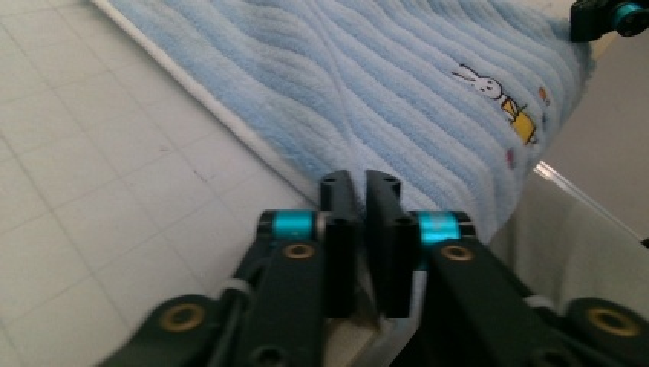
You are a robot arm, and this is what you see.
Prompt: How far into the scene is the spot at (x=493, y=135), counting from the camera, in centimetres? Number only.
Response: 15.3

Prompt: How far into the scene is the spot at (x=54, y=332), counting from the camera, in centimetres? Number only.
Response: 7.7

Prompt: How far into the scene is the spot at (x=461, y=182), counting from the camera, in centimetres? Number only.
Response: 12.2

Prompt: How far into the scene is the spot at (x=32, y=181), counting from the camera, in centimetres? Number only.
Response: 9.7

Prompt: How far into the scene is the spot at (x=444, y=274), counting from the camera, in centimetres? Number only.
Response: 6.3

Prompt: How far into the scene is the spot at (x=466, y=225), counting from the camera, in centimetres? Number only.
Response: 8.2

